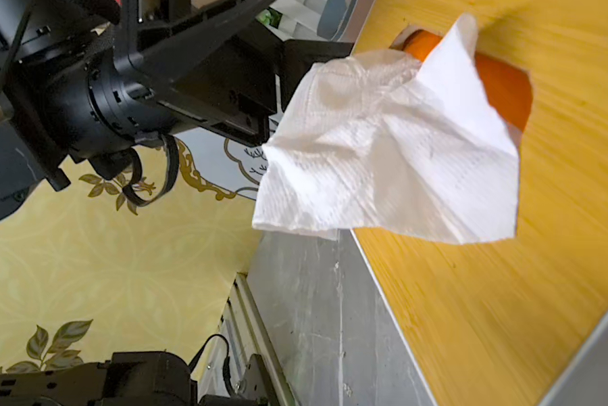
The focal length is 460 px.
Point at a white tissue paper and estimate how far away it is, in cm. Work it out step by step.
Location: (390, 150)
Edges: (281, 121), (510, 131)
Apparent size = √((510 - 281)² + (131 - 121)²) = 229 px
Physical size ≈ 6.8 cm
Depth = focal length · physical size / apparent size = 460 · 6.8 / 229 = 13.7 cm
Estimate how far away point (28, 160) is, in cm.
26.4
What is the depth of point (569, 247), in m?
0.103
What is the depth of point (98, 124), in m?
0.250
